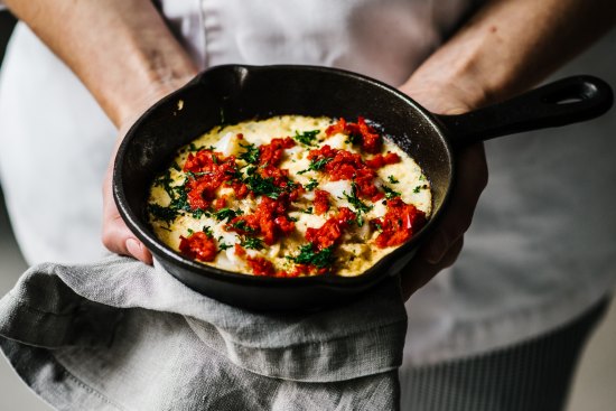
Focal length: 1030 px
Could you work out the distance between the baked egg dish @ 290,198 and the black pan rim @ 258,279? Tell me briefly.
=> Straight line: 0.091 m.
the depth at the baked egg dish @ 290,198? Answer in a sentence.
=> I'd estimate 0.547 m.
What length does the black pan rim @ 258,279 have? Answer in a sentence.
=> I'd say 0.154 m.
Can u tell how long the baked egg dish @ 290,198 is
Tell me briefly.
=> Approximately 0.150 m.
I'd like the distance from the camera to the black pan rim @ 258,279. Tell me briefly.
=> 0.465 m or so.
